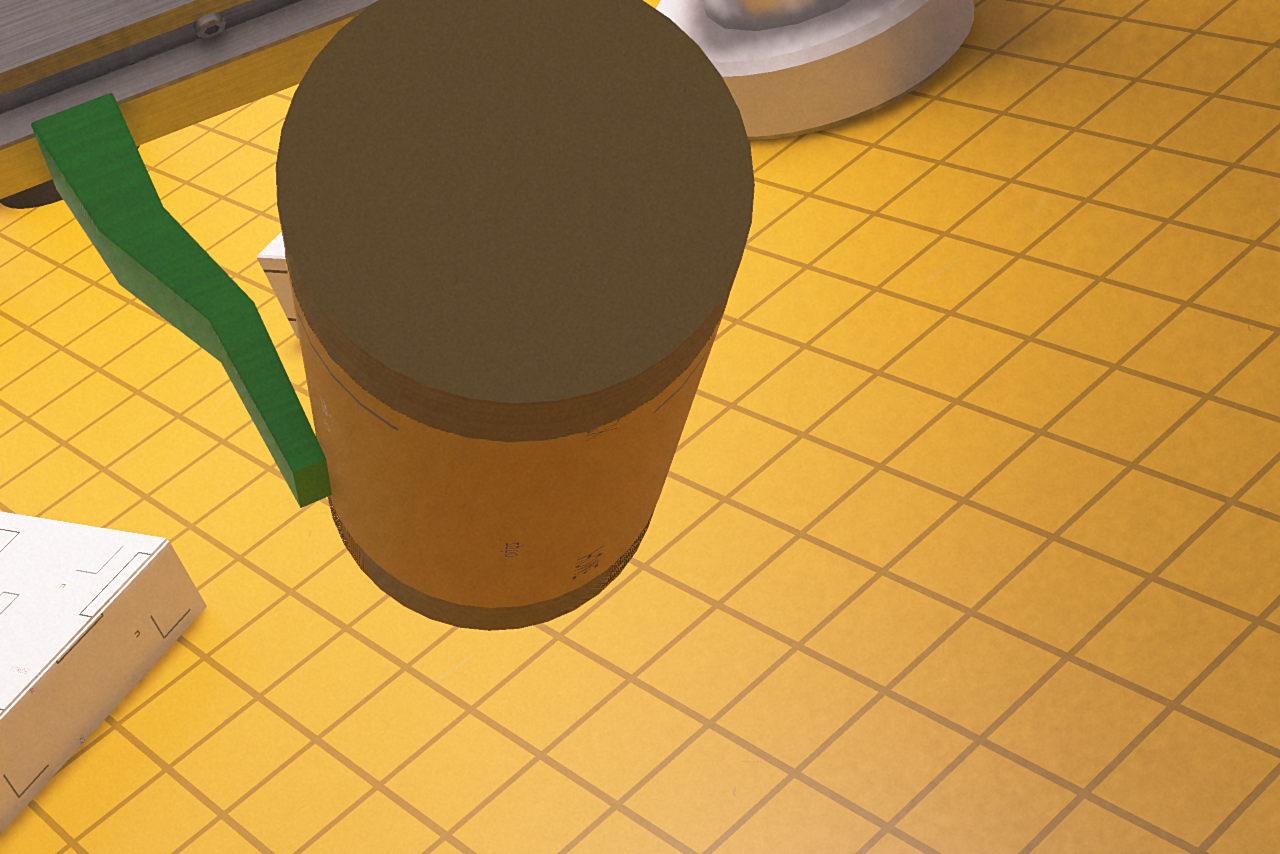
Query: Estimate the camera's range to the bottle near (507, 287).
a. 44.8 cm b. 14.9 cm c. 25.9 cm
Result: c
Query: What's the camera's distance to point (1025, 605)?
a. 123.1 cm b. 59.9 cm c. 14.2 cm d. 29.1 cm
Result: b
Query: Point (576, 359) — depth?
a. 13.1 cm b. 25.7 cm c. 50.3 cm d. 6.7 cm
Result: b
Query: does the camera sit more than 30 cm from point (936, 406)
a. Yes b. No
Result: a
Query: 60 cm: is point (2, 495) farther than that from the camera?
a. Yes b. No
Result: a
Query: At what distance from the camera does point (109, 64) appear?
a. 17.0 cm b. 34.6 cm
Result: b
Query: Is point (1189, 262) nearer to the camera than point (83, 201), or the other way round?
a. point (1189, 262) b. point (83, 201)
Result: b
